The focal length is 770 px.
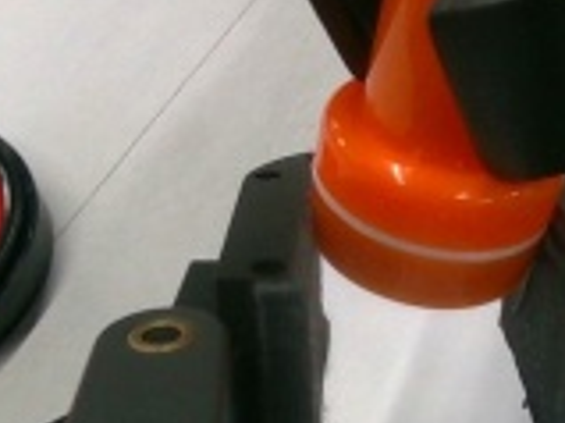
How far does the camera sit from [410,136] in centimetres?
7.5

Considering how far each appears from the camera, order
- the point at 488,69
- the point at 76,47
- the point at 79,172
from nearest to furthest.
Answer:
the point at 488,69 < the point at 79,172 < the point at 76,47

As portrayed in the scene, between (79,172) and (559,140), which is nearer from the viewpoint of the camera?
(559,140)

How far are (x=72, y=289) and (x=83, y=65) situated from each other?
0.230ft

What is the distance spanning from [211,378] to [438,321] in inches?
3.84

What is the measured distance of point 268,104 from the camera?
20.1 cm

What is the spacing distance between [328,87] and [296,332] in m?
0.14

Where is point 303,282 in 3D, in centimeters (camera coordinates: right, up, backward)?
(0.2, -0.7, -8.0)

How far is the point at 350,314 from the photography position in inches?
6.31

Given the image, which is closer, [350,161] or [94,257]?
[350,161]

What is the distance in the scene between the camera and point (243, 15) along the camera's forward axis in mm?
223

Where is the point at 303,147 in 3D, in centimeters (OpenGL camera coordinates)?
(0.6, 1.5, -19.1)

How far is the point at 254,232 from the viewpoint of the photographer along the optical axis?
3.43 inches

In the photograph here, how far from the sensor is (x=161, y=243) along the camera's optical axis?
17.7cm

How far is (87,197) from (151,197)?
0.049 ft

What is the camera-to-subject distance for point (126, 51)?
0.710 feet

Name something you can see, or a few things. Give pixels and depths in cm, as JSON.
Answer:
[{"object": "orange stamp", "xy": [417, 218], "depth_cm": 7.6}]

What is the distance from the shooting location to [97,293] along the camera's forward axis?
17.0 cm
